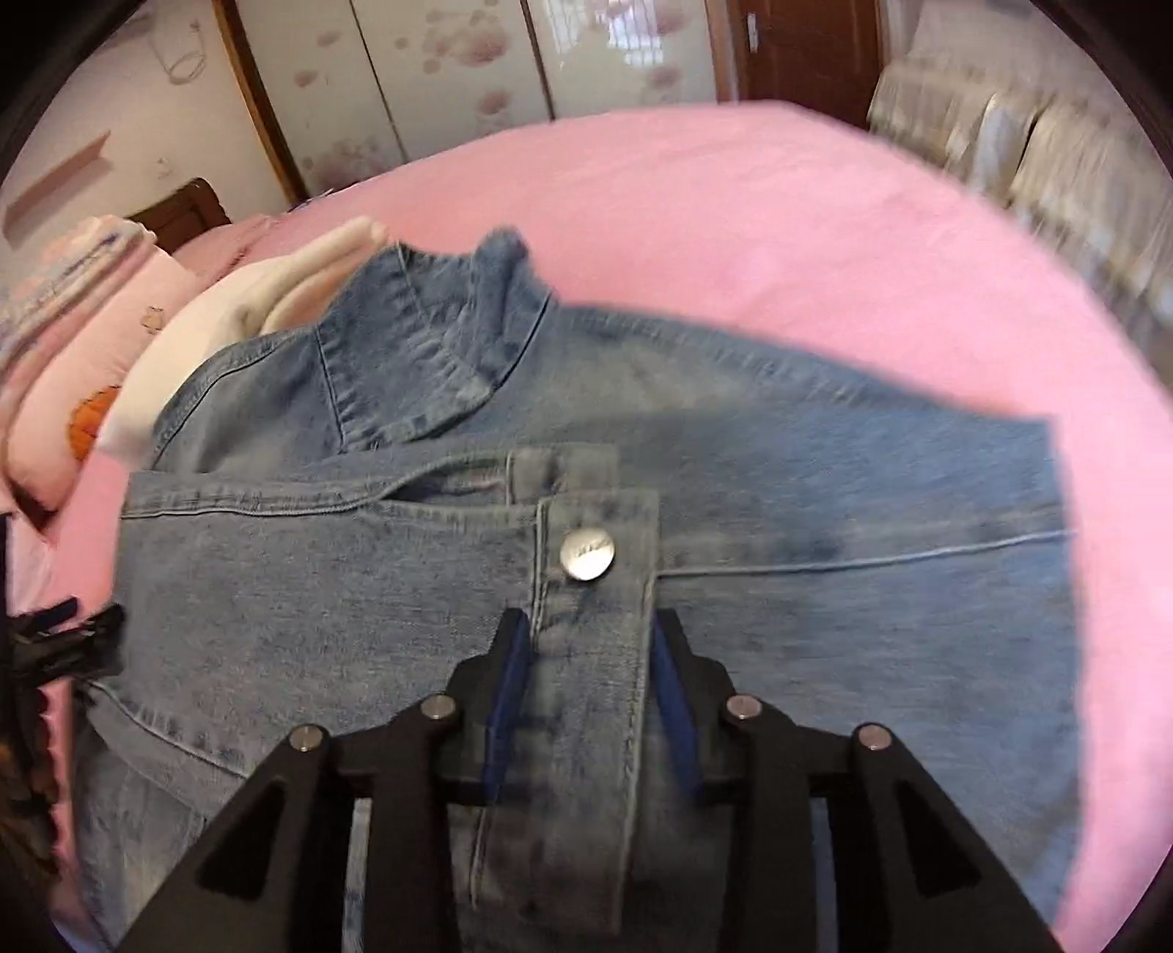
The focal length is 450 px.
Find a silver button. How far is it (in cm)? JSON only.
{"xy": [587, 556], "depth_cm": 14.3}
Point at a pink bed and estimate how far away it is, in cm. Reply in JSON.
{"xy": [734, 221], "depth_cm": 29.5}
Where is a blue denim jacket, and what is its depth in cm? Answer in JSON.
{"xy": [807, 528], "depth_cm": 14.3}
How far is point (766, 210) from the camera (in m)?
0.304
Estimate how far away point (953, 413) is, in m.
0.150
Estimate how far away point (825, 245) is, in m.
0.256
